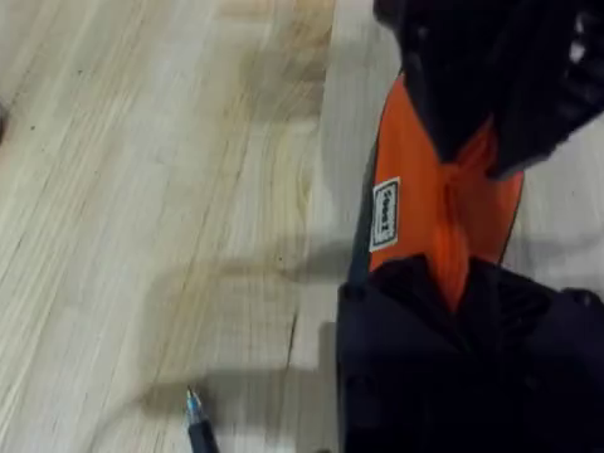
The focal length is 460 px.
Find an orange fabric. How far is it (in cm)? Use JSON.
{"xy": [456, 205], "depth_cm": 17.9}
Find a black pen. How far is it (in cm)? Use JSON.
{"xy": [199, 427], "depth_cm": 22.4}
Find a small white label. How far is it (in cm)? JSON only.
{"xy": [386, 190], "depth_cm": 23.3}
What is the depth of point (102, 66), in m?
0.332
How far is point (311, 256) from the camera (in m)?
0.271
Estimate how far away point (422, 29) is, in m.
0.116
